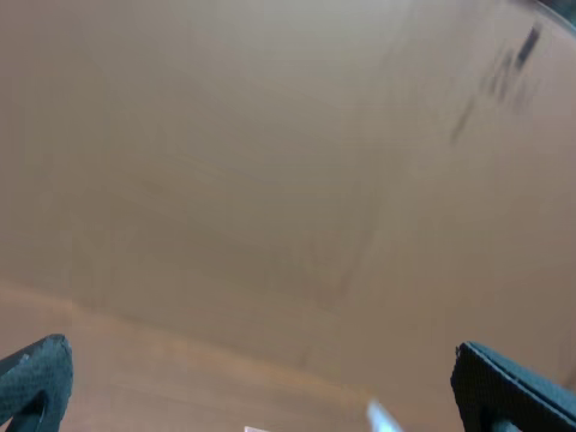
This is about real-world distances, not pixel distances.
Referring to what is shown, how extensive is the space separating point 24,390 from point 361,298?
2.386ft

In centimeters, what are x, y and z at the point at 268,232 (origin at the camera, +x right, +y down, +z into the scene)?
(-3.5, 2.8, 67.6)

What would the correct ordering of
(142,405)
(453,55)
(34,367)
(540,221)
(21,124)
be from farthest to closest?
(540,221)
(453,55)
(21,124)
(142,405)
(34,367)

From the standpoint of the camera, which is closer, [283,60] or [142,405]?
[142,405]

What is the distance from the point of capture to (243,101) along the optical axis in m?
0.603

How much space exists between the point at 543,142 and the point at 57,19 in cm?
84.5

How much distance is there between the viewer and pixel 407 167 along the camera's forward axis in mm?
707

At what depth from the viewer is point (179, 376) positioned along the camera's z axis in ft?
1.885

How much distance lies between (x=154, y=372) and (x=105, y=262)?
19.6cm

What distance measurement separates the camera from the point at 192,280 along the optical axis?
667 mm

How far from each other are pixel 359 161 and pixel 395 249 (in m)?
0.188

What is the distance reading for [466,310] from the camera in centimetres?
83.2

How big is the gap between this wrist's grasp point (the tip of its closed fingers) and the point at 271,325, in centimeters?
66.0

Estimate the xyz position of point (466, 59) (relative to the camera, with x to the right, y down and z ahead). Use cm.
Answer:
(30.1, -26.6, 67.6)

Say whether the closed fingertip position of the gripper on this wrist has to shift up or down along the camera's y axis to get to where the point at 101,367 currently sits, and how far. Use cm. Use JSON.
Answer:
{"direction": "down", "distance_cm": 17.4}

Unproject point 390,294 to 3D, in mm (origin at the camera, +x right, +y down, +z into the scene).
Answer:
(200, 154, 776)

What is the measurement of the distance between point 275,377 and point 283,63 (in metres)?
0.532

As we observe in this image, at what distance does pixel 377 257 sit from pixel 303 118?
0.977ft

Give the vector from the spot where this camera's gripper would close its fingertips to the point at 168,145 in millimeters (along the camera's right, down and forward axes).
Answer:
(-179, -143, 499)

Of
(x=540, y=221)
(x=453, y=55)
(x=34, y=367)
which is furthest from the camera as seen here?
(x=540, y=221)

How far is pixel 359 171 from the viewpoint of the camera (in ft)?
2.251

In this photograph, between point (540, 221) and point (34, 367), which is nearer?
point (34, 367)

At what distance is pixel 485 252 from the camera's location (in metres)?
0.801

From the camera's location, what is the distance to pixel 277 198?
26.11 inches

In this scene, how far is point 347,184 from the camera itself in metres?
0.688

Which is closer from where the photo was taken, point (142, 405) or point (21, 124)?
point (142, 405)

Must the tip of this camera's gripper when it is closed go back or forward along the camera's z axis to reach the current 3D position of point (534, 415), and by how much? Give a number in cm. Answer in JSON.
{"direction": "back", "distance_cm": 2.5}
